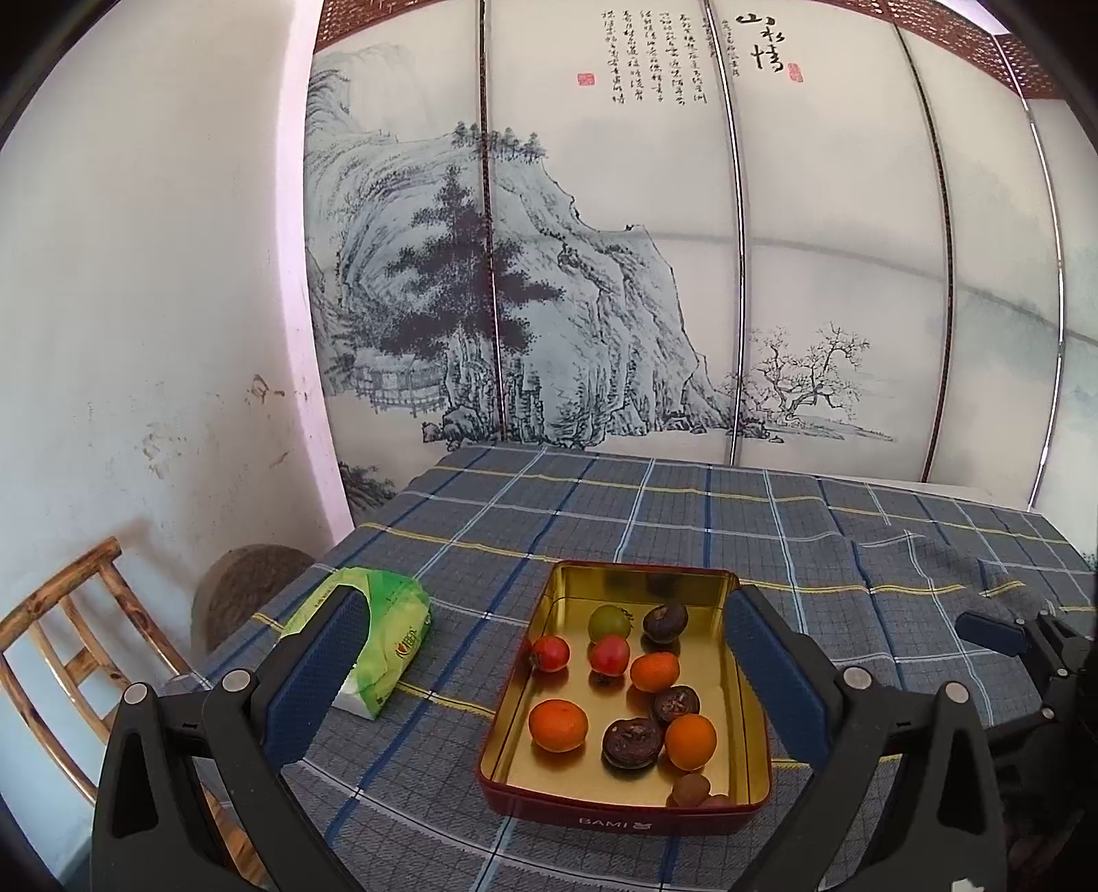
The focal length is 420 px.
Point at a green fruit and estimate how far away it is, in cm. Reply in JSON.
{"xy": [609, 621], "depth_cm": 34.3}
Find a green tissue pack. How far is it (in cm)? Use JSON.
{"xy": [382, 646], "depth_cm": 30.3}
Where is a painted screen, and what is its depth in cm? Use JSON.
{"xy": [617, 274], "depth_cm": 74.6}
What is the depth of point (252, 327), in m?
0.81
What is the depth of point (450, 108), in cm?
64.1
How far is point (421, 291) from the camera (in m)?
0.83
